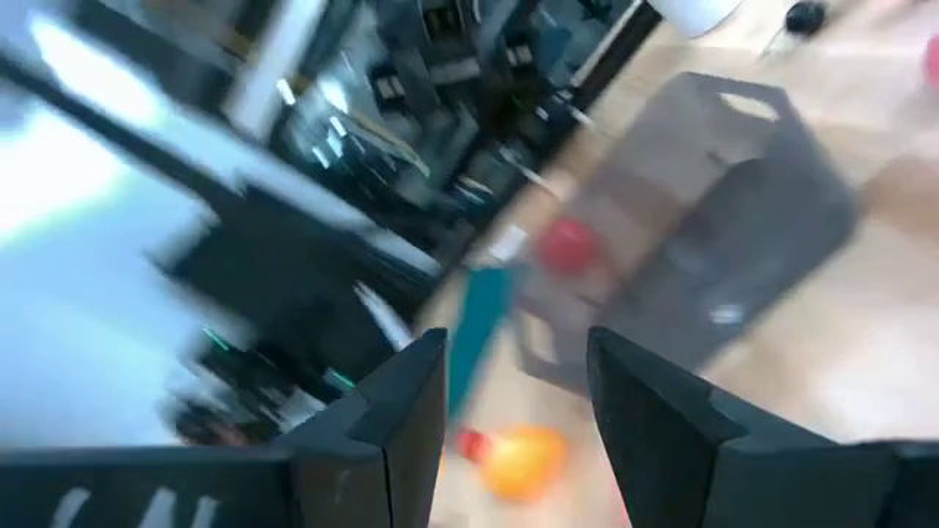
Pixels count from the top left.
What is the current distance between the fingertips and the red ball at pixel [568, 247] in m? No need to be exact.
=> 0.29 m.
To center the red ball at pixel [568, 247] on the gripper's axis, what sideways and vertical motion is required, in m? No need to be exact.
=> 0.06 m to the right and 0.07 m down.
